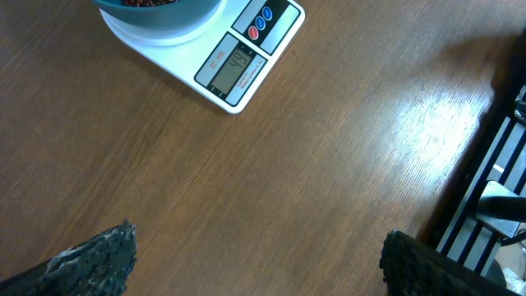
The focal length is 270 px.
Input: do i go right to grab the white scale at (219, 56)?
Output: no
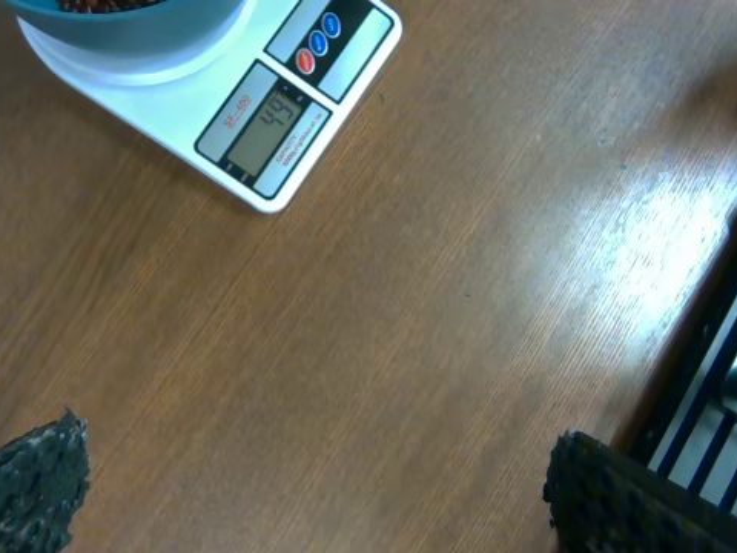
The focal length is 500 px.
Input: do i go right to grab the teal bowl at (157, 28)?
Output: no
